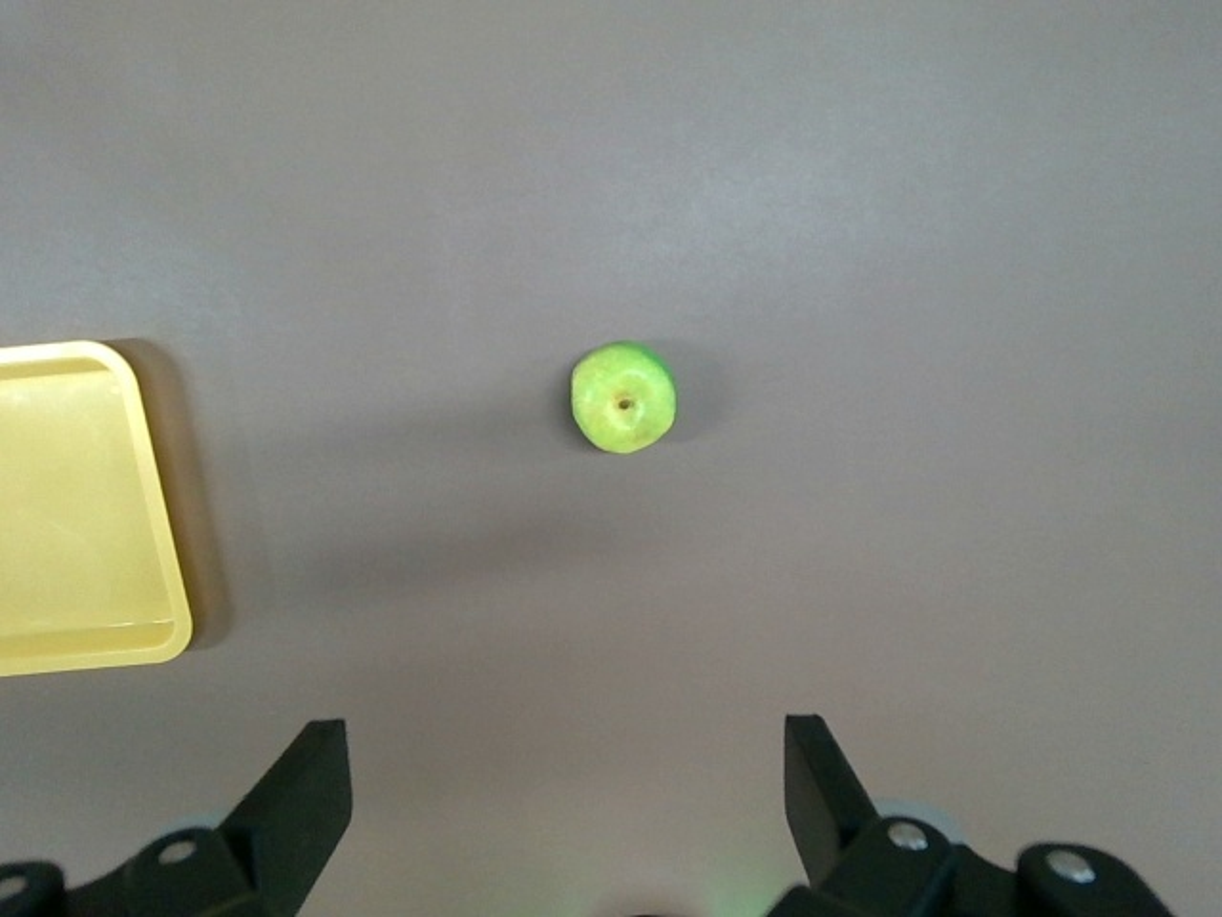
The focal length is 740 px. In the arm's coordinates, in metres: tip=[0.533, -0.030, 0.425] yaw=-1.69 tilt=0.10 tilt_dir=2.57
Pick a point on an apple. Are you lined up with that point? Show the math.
Apple: pixel (621, 381)
Where the gripper would land: (617, 441)
Error right in the image ≈ 0.004 m
Error up in the image ≈ 0.043 m
Image right, in the arm's axes = (cos(yaw), sin(yaw)) = (cos(-1.69), sin(-1.69)) = (-0.119, -0.993)
Image up, in the arm's axes = (-sin(yaw), cos(yaw)) = (0.993, -0.119)
Move = error right * image right + error up * image up = 0.004 * (-0.119, -0.993) + 0.043 * (0.993, -0.119) = (0.042, -0.009) m
New position = tip + move = (0.533, -0.030) + (0.042, -0.009) = (0.575, -0.039) m
Distance to move = sqrt(0.042^2 + (-0.009)^2) = 0.043 m
Lined up (within 0.02 m)? 0.043 >= 0.02, so no
